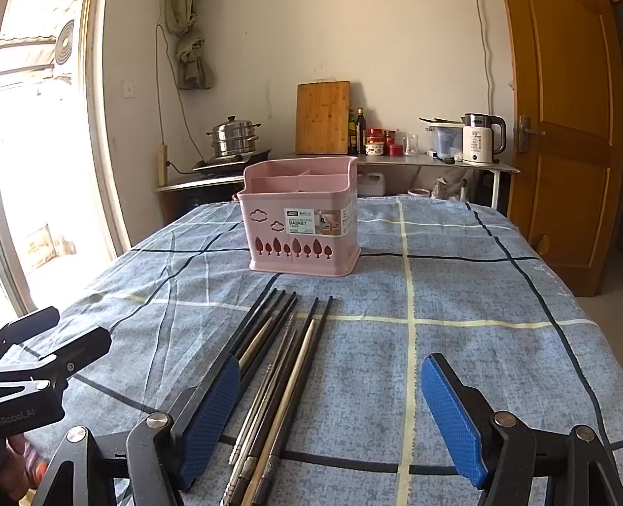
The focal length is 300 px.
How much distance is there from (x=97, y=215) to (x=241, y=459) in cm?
159.9

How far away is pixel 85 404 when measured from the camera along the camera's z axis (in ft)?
0.65

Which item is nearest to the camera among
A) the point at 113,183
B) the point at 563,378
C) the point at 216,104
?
the point at 563,378

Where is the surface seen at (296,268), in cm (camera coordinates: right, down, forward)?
(-2.0, 2.1, 40.1)

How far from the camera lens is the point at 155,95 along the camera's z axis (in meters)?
1.38

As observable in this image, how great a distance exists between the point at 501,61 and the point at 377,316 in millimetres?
1834

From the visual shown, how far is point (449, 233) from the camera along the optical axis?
19.24 inches

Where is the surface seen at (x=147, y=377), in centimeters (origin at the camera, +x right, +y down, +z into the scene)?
(-15.4, 11.1, 23.5)

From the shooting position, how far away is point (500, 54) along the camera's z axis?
1223 millimetres

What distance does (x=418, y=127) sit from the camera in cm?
154.3

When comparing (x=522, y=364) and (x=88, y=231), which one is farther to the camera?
(x=88, y=231)

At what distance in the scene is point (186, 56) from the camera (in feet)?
4.89

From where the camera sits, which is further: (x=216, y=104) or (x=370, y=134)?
(x=216, y=104)

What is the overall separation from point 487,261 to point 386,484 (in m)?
0.34

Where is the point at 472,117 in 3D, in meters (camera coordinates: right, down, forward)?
(0.690, -0.615, 1.098)

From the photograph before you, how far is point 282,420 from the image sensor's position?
0.628ft

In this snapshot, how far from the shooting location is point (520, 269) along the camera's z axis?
1.119ft

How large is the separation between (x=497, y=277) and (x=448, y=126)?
4.089 ft

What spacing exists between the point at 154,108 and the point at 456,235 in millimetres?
1659

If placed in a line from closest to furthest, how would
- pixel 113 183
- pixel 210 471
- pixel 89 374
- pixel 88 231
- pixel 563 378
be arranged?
pixel 210 471 < pixel 563 378 < pixel 89 374 < pixel 113 183 < pixel 88 231

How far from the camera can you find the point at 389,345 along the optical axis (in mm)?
254

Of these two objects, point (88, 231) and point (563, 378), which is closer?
point (563, 378)

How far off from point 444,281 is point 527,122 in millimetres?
1307
